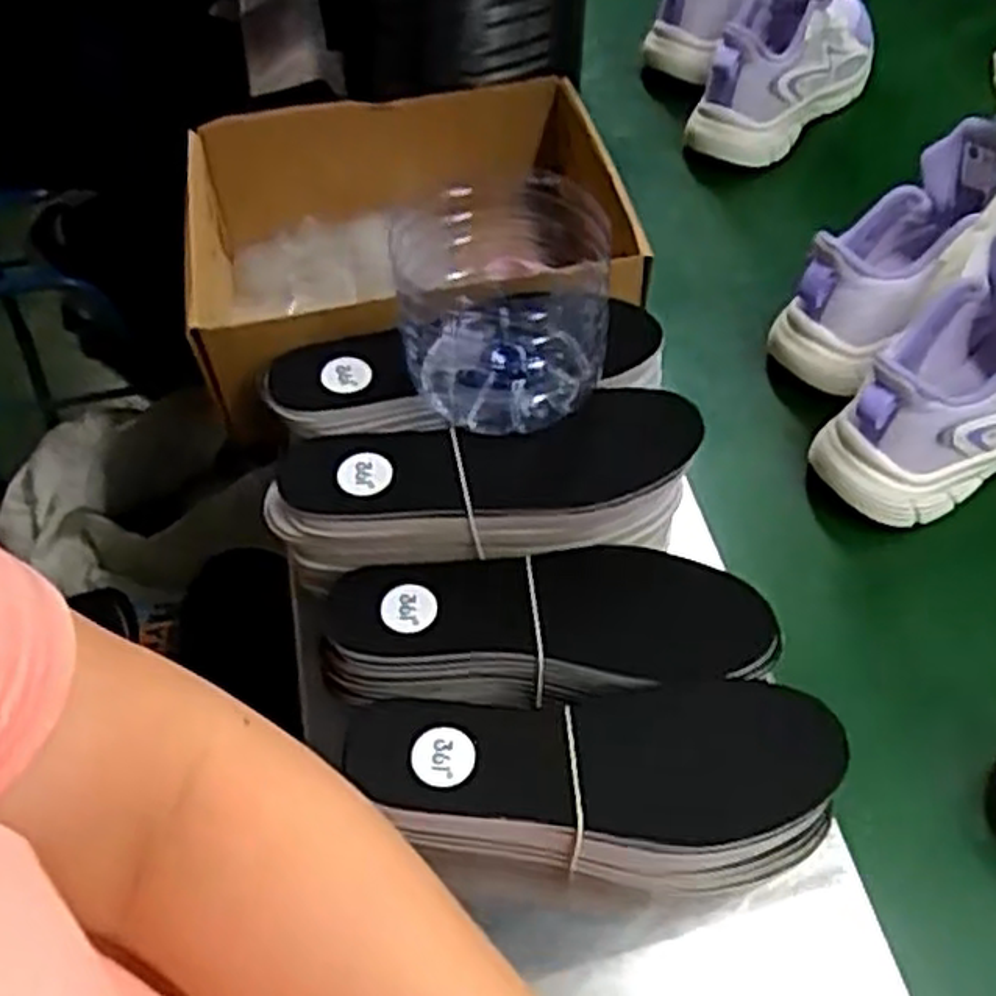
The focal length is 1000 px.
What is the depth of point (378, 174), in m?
0.607
